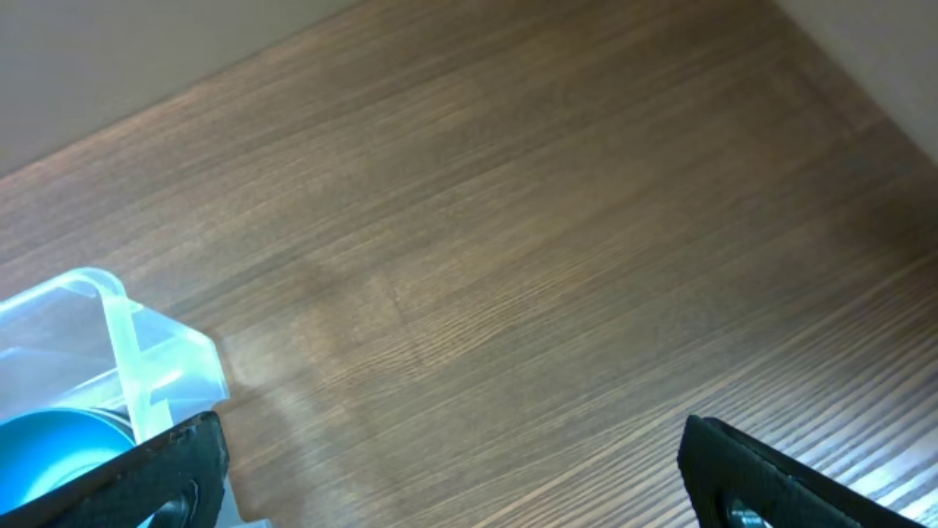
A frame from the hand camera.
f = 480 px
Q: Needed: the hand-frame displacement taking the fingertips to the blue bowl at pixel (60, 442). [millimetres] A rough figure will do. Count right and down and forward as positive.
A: (-301, +195, +188)
